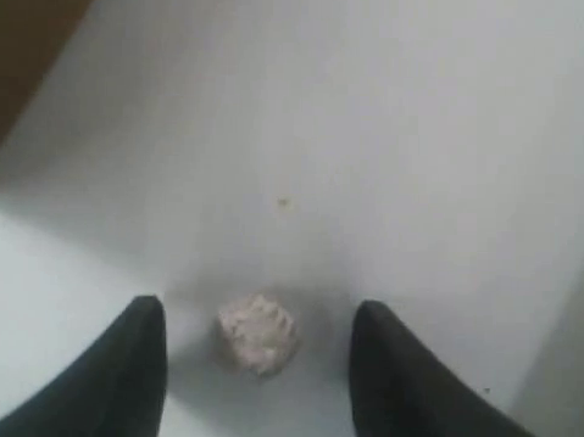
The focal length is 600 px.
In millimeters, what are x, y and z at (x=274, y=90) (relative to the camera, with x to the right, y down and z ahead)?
(-4, -27, 127)

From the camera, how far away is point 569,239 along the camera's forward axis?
0.13 metres

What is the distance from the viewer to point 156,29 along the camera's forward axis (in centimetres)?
12.6

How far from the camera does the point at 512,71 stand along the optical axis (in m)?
0.13

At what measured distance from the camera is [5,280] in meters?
0.12

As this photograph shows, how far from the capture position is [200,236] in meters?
0.12

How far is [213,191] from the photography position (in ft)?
0.41

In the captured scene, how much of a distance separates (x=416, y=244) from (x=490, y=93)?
0.04 m

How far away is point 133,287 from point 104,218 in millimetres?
16

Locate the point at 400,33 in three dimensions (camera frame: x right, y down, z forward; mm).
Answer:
(23, -39, 128)

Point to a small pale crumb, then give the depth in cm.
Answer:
[256, 336], 12.2 cm

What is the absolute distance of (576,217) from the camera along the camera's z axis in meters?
0.13

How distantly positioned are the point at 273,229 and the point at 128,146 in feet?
0.12

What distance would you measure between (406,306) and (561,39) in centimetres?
6.4

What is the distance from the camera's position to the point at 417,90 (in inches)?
5.02
